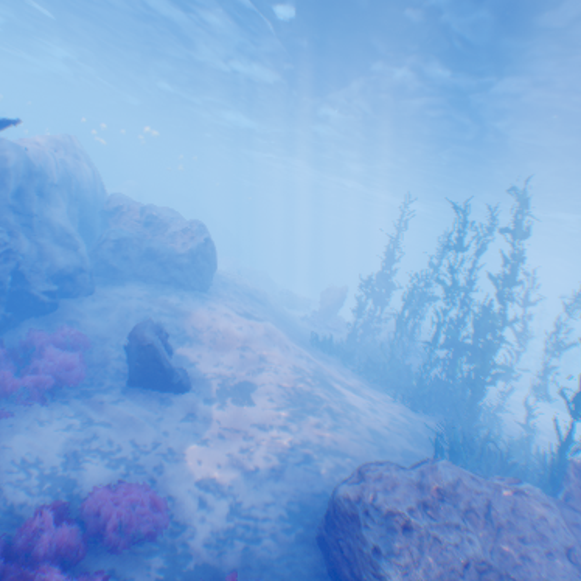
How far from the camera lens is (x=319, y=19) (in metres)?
18.7

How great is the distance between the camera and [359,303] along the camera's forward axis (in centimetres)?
2324

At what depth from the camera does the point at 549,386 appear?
40348 mm

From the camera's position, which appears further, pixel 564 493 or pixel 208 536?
pixel 564 493

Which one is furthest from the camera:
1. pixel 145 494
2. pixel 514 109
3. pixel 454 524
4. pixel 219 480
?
pixel 514 109

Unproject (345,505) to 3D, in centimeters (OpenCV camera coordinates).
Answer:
(82, 338, 873)

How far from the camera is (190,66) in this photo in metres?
28.9

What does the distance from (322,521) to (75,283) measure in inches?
441

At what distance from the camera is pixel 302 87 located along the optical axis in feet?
88.6

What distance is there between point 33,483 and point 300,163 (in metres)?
43.1

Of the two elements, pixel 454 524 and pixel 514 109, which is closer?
pixel 454 524

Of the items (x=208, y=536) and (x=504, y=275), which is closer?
(x=208, y=536)

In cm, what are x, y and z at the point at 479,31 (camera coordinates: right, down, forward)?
(637, -885, 1658)

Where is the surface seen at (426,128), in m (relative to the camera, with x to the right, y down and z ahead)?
(7.48, -9.17, 27.65)

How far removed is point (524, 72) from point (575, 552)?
629 inches

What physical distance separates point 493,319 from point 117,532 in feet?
39.1

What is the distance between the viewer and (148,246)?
766 inches

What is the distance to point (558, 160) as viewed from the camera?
26.7m

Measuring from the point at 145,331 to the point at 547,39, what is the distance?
15.4 metres

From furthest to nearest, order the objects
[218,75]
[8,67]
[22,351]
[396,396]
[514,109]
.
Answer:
[8,67] → [218,75] → [514,109] → [396,396] → [22,351]

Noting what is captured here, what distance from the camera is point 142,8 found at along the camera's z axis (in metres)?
22.4

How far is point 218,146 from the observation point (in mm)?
53912

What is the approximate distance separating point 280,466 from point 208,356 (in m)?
4.73
